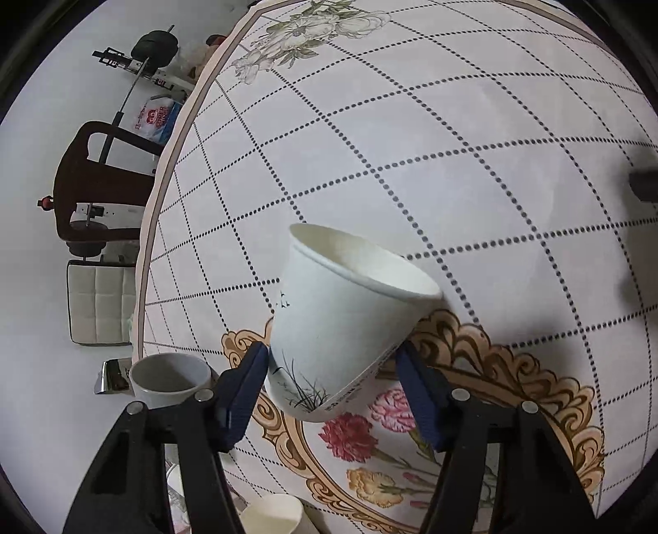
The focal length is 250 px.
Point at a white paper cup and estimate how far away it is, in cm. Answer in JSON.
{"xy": [346, 325], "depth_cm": 9.5}
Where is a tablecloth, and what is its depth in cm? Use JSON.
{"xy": [411, 144], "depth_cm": 14.6}
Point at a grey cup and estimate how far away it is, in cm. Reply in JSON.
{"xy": [169, 378], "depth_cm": 23.1}
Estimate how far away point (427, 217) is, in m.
0.144
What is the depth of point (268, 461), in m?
0.212
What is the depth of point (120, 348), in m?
0.837
